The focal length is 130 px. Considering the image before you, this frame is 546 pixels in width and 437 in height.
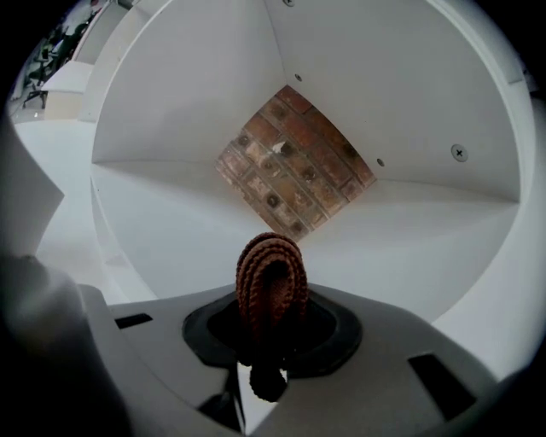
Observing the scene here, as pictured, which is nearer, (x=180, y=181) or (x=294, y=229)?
(x=180, y=181)

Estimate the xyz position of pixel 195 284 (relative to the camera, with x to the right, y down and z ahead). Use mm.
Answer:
(-72, 63, 100)

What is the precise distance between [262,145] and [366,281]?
34.6 cm

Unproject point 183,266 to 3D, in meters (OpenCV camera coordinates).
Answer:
(-0.084, 0.047, 0.102)

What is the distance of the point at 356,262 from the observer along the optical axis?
0.112 metres

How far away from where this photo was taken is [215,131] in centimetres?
18.3

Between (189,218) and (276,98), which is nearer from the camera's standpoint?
(189,218)

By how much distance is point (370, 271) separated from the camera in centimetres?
9.1

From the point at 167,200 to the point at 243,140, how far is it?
273 millimetres

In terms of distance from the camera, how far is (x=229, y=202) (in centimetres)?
23.2

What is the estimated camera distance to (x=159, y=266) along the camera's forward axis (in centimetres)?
8.3

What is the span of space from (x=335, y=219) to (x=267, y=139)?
0.257 metres

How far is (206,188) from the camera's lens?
20.1 cm

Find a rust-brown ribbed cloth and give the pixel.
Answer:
(270, 287)

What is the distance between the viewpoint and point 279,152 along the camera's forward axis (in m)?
0.309

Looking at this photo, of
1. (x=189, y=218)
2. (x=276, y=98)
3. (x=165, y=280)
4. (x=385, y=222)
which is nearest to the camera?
(x=165, y=280)

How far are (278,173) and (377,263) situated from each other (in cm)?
29.0

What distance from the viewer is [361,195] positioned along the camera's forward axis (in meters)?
0.213
